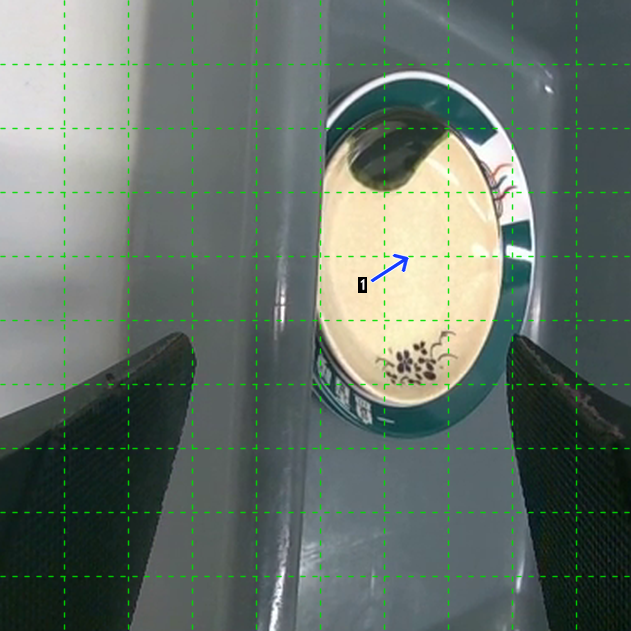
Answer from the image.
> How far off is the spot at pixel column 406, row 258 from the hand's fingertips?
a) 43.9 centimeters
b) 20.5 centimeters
b)
